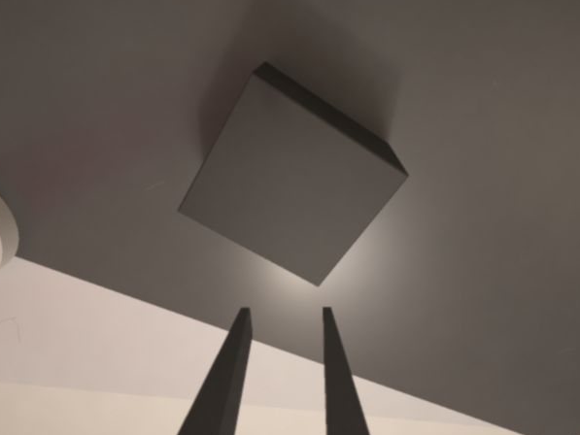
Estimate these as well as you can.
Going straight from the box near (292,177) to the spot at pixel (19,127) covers 18.6 cm.
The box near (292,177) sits 19.2 cm from the camera.
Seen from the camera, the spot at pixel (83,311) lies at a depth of 31.7 cm.
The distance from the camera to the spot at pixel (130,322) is 32.0 cm.
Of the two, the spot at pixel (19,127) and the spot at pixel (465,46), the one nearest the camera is the spot at pixel (465,46).
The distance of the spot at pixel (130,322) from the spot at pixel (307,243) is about 19.3 cm.
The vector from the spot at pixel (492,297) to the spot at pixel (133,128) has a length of 28.0 cm.
